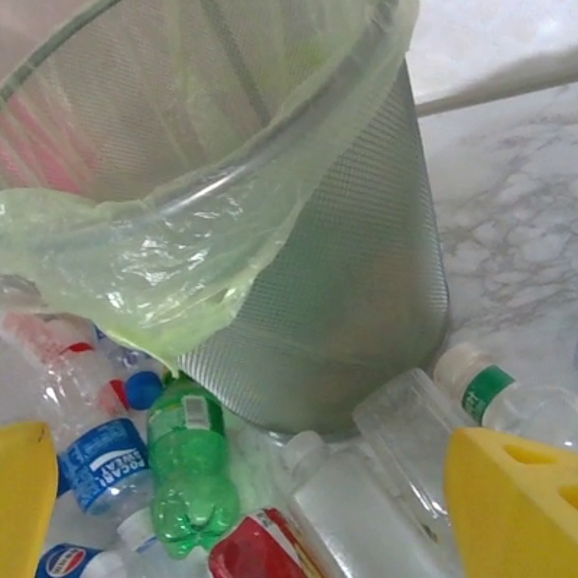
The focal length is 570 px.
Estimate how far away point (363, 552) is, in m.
0.32
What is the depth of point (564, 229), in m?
0.46
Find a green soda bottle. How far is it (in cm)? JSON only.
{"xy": [197, 505], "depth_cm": 37.5}
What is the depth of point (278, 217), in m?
0.23
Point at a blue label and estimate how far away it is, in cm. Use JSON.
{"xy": [110, 451], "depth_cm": 42.4}
